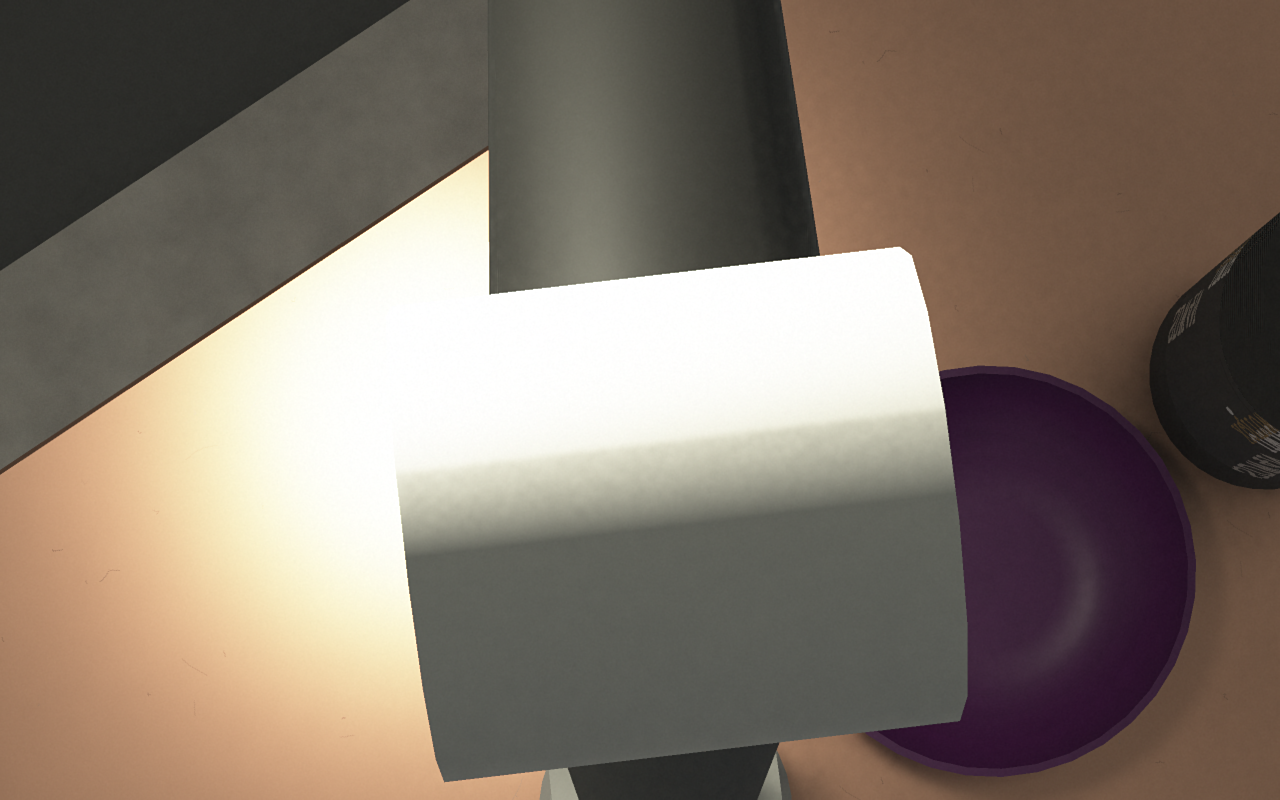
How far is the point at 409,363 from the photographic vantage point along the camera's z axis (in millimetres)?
479

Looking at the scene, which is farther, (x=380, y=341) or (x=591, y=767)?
(x=380, y=341)

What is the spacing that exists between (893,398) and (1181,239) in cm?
84.7

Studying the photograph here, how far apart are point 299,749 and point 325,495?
0.098 meters

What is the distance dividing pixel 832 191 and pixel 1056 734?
22.6 centimetres

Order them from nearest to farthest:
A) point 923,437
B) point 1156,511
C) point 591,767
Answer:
1. point 923,437
2. point 591,767
3. point 1156,511

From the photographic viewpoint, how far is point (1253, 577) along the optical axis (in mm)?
1284

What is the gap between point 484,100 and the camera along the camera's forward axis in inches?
80.57

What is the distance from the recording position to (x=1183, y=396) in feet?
4.029

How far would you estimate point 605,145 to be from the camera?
0.540 m

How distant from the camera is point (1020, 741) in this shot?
1256mm

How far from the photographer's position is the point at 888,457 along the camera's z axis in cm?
46.9

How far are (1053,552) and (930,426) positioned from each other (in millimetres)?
821

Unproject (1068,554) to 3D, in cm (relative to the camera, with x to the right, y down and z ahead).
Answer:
(16.4, 5.9, 128.1)

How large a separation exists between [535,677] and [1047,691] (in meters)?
0.818

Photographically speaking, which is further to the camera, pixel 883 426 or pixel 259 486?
pixel 259 486

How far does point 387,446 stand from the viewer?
1.289 m

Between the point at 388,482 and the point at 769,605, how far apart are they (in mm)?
824

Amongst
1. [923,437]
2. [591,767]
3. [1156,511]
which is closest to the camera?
[923,437]

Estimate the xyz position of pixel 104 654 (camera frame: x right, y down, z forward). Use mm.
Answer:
(-205, 97, 1280)

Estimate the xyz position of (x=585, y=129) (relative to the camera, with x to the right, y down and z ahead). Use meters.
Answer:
(-0.009, -0.044, 0.547)

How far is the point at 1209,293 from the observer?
1173 millimetres
